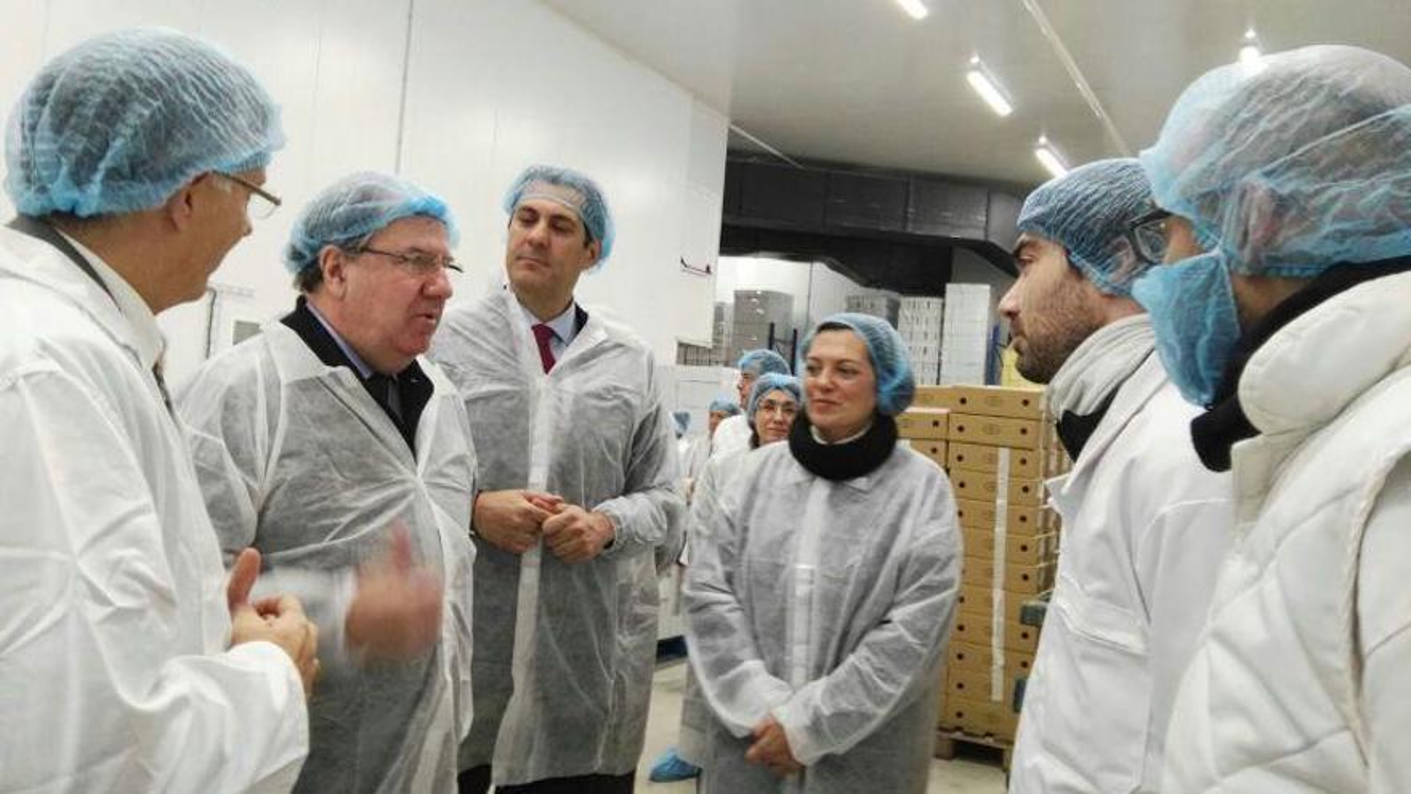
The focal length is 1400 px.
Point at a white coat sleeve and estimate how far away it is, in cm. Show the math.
Position in the image: (238, 496)
Opposite edges: (196, 377), (337, 663)
Size in pixels = sqrt((337 - 196)^2 + (663 - 377)^2) = 319 px
True size: about 44.0 cm
Distance = focal length * true size / size in pixels = 1400 * 44.0 / 319 = 193.1 cm
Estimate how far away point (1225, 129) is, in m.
1.564
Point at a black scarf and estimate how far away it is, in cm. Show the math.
Position in the image: (842, 454)
Opposite edges: (789, 451), (895, 446)
Size in pixels = sqrt((895 - 789)^2 + (451 - 446)^2) = 106 px
True size: about 19.3 cm
Distance = focal length * true size / size in pixels = 1400 * 19.3 / 106 = 254.9 cm
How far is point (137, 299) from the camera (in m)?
1.575
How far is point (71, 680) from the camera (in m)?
1.348
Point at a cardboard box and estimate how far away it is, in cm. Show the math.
Position in the image: (991, 488)
Opposite edges: (951, 482), (1046, 494)
Size in pixels = sqrt((1046 - 951)^2 + (494 - 482)^2) = 96 px
True size: about 29.8 cm
Distance = focal length * true size / size in pixels = 1400 * 29.8 / 96 = 434.6 cm
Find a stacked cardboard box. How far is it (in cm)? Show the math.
Position in the image: (994, 544)
Opposite edges: (991, 740), (994, 387)
Size in pixels = sqrt((994 - 991)^2 + (740 - 387)^2) = 353 px
True size: about 110.0 cm
Distance = focal length * true size / size in pixels = 1400 * 110.0 / 353 = 436.3 cm
